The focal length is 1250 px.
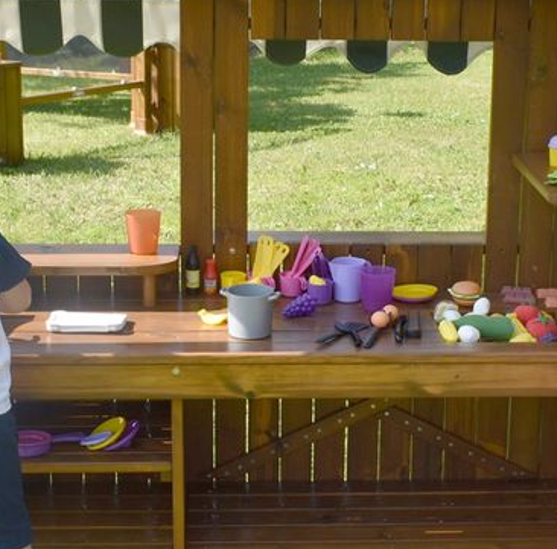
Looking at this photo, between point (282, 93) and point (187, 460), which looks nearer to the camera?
point (187, 460)

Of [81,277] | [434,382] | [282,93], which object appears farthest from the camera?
[282,93]

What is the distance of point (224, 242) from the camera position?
492 cm

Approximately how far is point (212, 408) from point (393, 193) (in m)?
5.28

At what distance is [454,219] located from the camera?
30.2 feet

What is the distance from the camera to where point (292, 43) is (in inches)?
192

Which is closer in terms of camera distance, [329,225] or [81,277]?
[81,277]

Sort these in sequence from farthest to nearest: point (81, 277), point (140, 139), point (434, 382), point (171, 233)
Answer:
point (140, 139)
point (171, 233)
point (81, 277)
point (434, 382)

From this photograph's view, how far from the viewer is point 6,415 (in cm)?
371

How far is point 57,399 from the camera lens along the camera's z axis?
13.5ft

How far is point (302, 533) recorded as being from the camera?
456 cm

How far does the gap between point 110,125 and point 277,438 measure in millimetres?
8949

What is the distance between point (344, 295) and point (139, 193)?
5519mm

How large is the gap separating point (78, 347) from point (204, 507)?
956 millimetres

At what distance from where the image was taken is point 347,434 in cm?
499

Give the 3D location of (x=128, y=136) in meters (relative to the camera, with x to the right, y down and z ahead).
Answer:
(-1.53, -1.41, 12.70)

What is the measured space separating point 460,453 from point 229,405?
94 cm

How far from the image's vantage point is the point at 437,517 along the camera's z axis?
4.69m

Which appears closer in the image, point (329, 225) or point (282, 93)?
point (329, 225)

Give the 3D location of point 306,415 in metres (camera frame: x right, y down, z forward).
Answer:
(0.11, 0.56, 4.96)

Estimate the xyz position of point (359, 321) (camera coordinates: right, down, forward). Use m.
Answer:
(0.29, 0.17, 4.51)

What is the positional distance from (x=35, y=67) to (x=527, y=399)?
30.8ft

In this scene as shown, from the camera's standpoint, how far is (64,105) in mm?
14744
